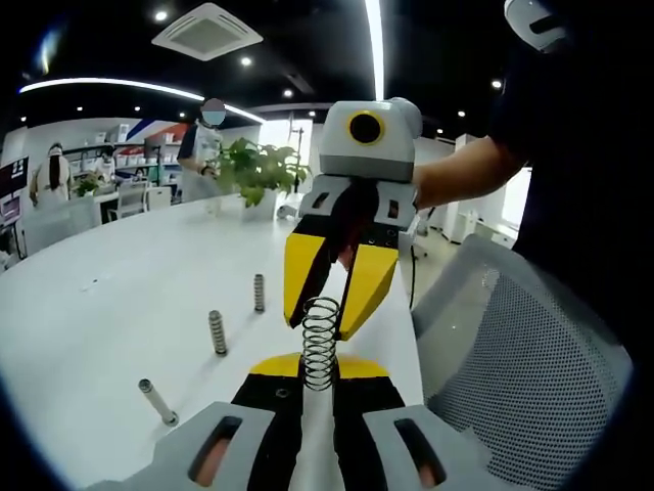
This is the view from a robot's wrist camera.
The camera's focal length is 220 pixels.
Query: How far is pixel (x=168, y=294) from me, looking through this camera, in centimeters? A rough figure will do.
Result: 29
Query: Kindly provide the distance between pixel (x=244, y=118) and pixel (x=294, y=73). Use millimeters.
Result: 2261
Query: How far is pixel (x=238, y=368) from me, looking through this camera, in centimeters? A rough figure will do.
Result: 19
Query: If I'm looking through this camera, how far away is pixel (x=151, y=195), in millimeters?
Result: 2116
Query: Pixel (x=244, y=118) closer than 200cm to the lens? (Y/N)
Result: N
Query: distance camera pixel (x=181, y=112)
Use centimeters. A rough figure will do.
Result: 341
